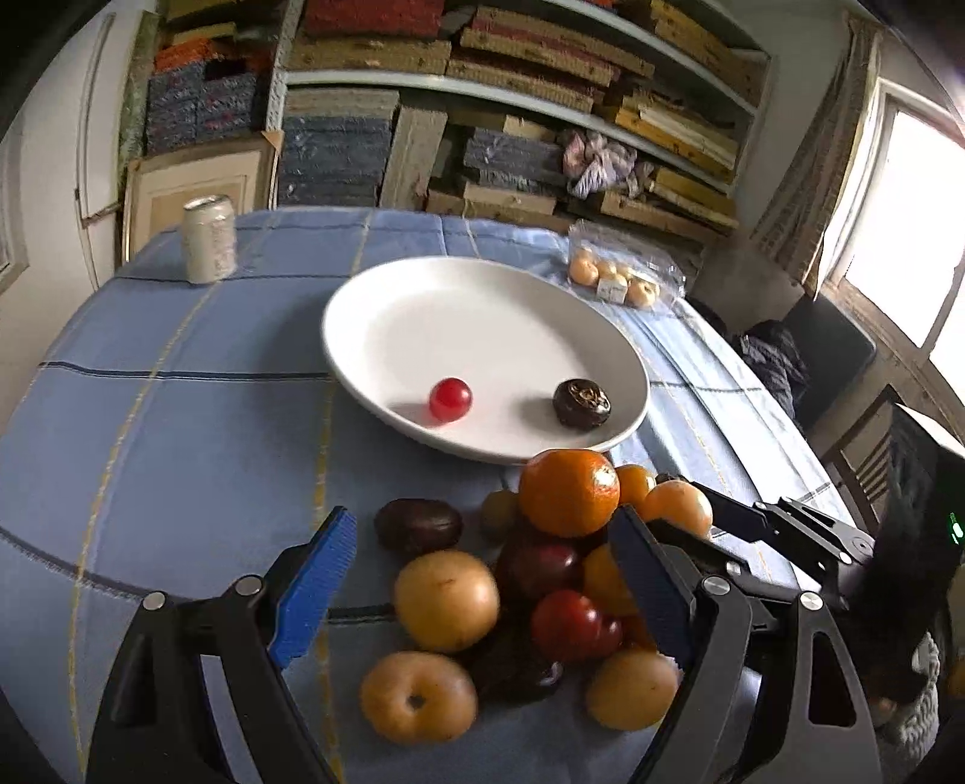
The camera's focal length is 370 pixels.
(1) Suppose the robot spins its wrist half a turn around the camera's viewing axis. Would the red cherry tomato at (450, 398) then appear right or left of the yellow-orange round fruit at (676, 507)?
Solution: Right
(2) To move the yellow-orange round fruit at (676, 507) away from the middle of the image, do I slide it right or left?
Solution: Right
